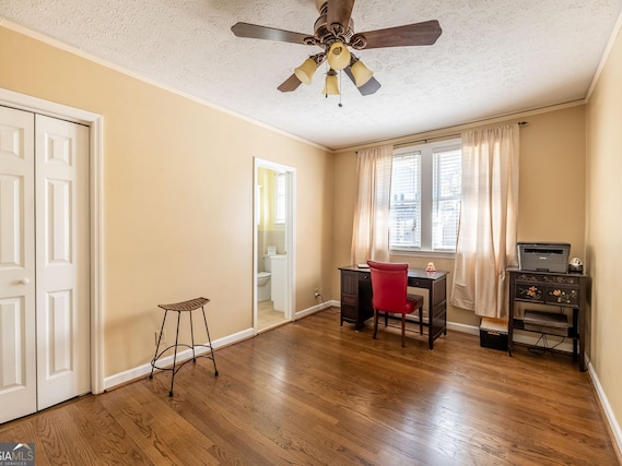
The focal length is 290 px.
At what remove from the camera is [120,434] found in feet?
6.11

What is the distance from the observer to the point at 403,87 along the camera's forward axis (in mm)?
2708

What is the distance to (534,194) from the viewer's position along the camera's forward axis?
3.20 meters

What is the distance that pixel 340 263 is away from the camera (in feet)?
16.2

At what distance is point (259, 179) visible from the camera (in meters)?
5.42

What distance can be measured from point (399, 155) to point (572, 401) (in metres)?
3.23

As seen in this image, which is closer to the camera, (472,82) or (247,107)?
(472,82)

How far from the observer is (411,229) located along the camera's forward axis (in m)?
4.13

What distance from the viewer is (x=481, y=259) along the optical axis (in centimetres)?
340

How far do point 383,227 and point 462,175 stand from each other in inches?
49.3

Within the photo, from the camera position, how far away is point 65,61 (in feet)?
7.01

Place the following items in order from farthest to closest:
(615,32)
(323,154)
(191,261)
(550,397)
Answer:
1. (323,154)
2. (191,261)
3. (550,397)
4. (615,32)

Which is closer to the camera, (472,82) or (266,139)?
(472,82)

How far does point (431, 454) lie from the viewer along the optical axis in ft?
5.51

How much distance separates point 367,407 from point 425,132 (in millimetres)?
3436

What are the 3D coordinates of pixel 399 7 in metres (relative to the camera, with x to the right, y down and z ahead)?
(0.54, -1.37, 1.73)

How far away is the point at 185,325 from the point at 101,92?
218cm

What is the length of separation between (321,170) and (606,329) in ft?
12.3

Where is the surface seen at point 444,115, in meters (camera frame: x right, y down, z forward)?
(1.57, -1.39, 3.35)

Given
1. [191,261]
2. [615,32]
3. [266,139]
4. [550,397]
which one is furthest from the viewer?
[266,139]

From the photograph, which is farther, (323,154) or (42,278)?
(323,154)

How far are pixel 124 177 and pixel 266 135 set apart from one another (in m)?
1.82

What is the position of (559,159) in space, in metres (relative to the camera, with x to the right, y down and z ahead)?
(2.69, -0.79, 3.06)
